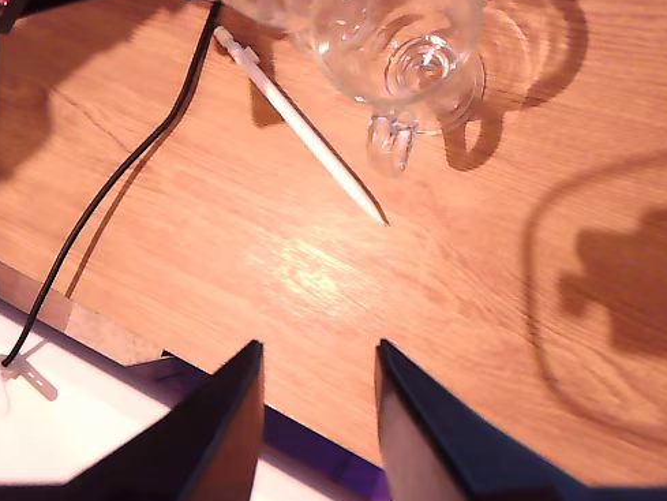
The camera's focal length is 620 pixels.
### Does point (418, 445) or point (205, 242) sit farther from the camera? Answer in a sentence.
Of point (418, 445) and point (205, 242), the camera is farther from point (205, 242).

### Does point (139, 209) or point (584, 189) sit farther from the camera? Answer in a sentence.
Of point (139, 209) and point (584, 189), the camera is farther from point (139, 209).

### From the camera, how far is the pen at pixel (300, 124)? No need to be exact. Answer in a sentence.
Measured from the camera, the pen at pixel (300, 124) is 14 inches away.

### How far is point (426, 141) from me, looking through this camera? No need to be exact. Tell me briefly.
The distance between the lens and point (426, 141) is 13 inches.

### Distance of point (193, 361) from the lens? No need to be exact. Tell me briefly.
The depth at point (193, 361) is 15 inches.

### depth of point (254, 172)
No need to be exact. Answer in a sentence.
From the viewpoint of this photo, point (254, 172) is 14 inches away.

